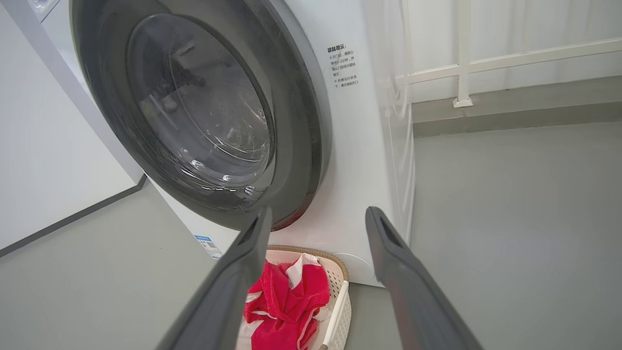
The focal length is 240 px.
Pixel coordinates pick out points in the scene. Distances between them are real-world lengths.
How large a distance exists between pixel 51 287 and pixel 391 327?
4.645 ft

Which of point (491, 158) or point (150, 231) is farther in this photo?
point (150, 231)

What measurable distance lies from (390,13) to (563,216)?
627 mm

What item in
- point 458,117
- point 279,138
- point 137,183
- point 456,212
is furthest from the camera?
point 137,183

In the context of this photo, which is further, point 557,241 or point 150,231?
point 150,231

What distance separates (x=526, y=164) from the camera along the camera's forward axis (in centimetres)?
73.6

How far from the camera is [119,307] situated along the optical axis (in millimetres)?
766

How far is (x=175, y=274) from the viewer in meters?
0.816

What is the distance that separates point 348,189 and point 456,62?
96.7cm

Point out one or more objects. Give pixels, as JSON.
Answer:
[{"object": "plain white wall", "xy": [44, 170]}, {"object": "dark base strip", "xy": [73, 217]}]

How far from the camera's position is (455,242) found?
0.589 meters

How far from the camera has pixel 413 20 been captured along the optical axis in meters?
0.976

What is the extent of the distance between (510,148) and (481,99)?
12.33 inches

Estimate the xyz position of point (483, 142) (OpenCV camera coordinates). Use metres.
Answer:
(0.663, -0.117, 0.895)

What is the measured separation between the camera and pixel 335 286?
1.686 feet

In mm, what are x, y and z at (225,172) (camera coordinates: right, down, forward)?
(-178, -2, 514)

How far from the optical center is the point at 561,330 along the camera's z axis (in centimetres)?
37.8

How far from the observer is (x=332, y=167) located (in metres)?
0.375
